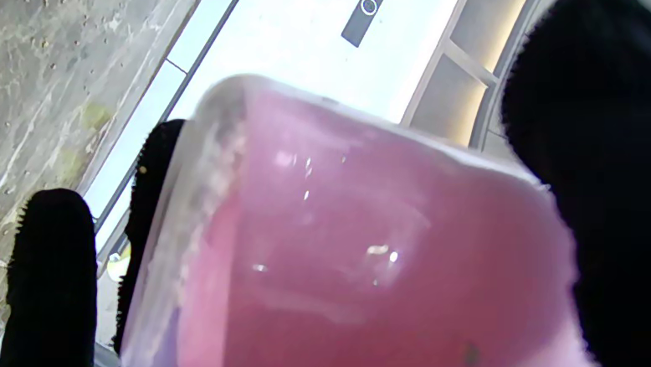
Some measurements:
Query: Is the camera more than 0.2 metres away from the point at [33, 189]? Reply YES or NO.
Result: YES
